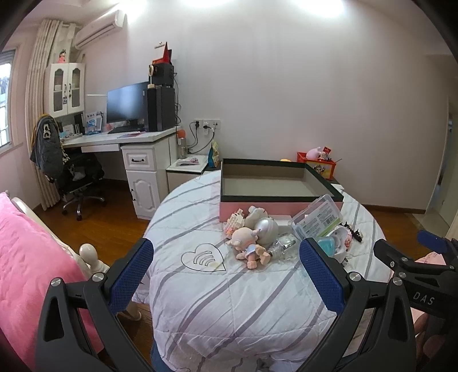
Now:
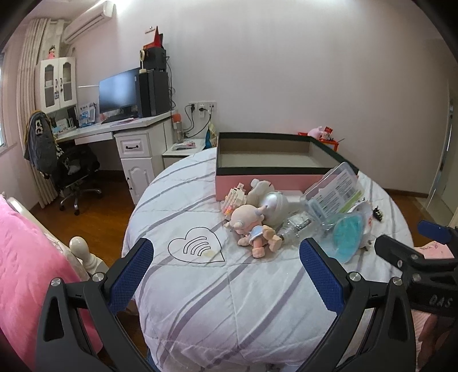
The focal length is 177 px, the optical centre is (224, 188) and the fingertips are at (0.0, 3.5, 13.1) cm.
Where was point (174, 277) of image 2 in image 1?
[186, 281]
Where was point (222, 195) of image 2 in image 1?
[225, 218]
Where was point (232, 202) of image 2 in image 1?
[233, 224]
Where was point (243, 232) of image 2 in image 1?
[241, 248]
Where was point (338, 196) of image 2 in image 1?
[319, 222]
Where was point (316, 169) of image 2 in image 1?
[304, 198]
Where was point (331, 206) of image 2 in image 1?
[313, 230]
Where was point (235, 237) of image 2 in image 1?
[234, 252]
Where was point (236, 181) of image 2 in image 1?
[237, 207]
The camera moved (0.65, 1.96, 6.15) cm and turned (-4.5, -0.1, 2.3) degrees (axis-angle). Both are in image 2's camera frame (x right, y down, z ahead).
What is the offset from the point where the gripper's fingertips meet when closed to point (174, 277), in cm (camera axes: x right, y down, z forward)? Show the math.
Same point in image 1: (186, 281)
Lens distortion: too large to triangulate
Depth by eye ≈ 16.8 cm
Right of the camera ≈ -5.4 cm
Down from the camera ≈ 9.6 cm
From the fingertips = (right, down, depth) - fingertips = (-5.4, 9.6, 16.8) - (0.0, 3.5, 13.1) = (-5.4, 6.1, 3.7) cm
Between the fingers? no
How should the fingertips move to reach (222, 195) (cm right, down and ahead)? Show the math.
Same point in image 1: (225, 218)
Lens distortion: small
With the camera's turn undone = (225, 218) rotated by (4.5, 0.1, -2.3) degrees = (226, 204)
Disparity in y = 204 - 195 = 9 px, too small to triangulate
Depth by eye ≈ 29.1 cm
Right of the camera = (x - centre x) × depth / focal length = (222 - 224) × 29.1 / 177 = -0.3 cm
Down from the camera = (y - centre y) × depth / focal length = (195 - 188) × 29.1 / 177 = 1.2 cm
From the fingertips = (right, down, depth) - fingertips = (-0.3, 1.2, 29.1) - (0.0, 3.5, 13.1) = (-0.3, -2.3, 16.0) cm
Between the fingers? no
